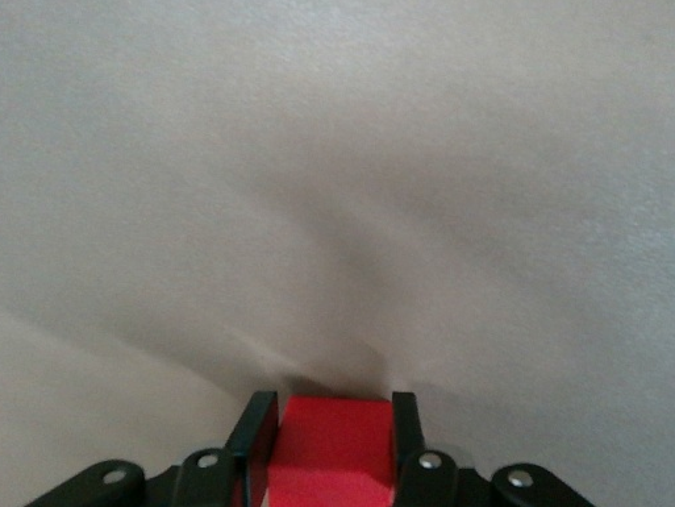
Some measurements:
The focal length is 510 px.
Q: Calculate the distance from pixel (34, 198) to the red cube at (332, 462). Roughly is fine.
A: I'd say 117 millimetres.
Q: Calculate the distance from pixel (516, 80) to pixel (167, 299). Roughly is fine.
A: I'd say 118 millimetres.
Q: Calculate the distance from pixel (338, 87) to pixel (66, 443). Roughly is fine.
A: I'd say 149 millimetres.
